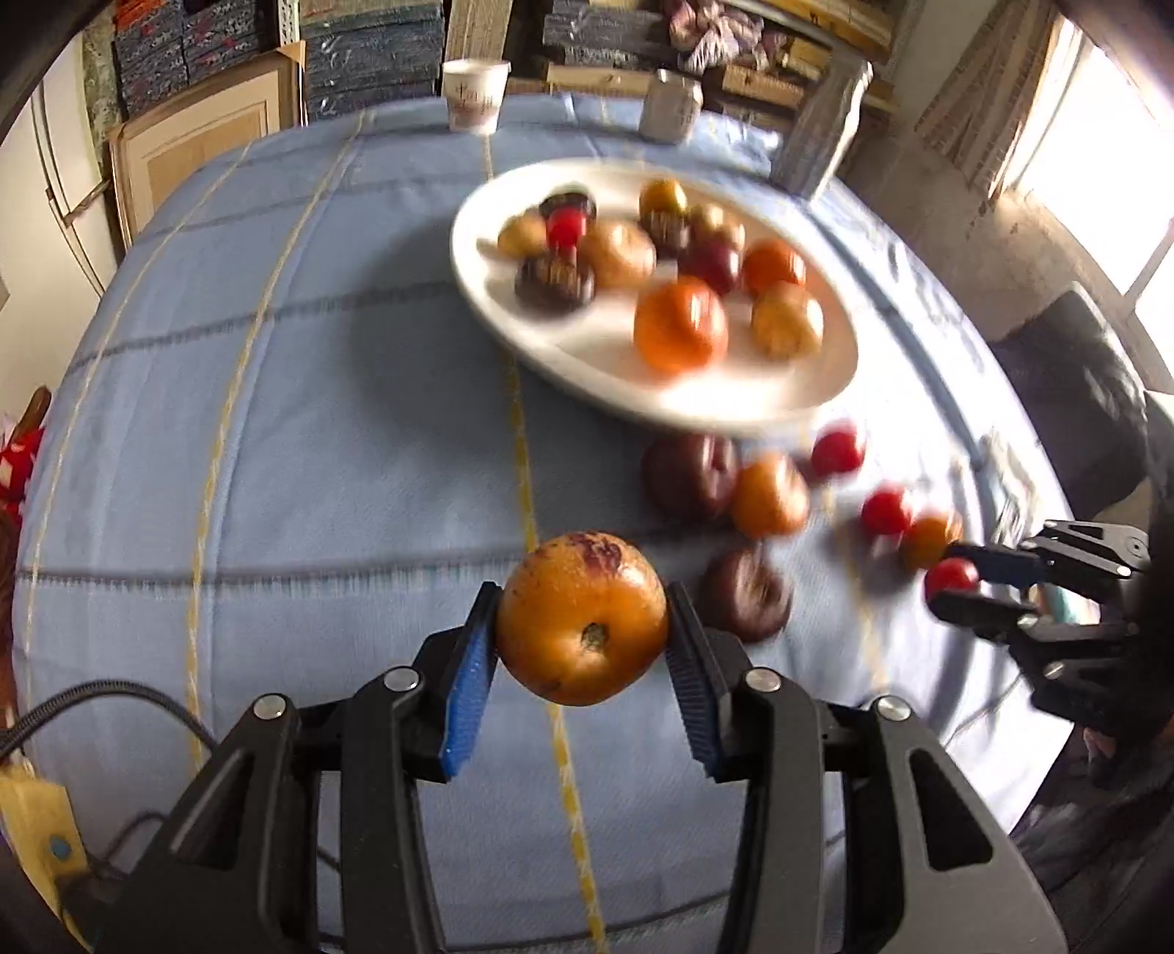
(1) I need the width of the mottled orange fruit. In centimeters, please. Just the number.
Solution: 4.4
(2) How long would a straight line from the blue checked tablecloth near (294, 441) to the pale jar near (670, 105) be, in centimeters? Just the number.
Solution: 51.2
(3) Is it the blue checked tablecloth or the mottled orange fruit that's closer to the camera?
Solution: mottled orange fruit
